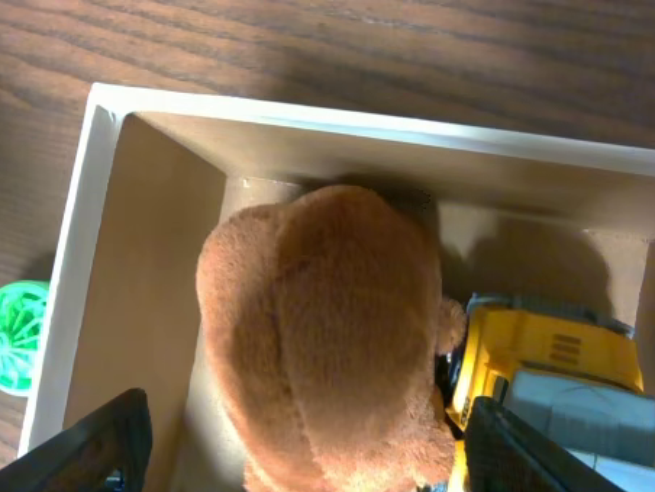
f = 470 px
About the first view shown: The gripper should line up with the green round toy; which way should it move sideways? left
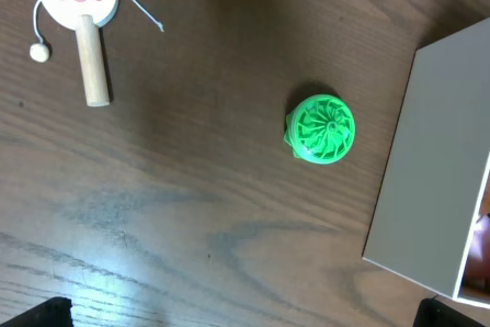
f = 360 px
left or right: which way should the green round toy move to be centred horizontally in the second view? left
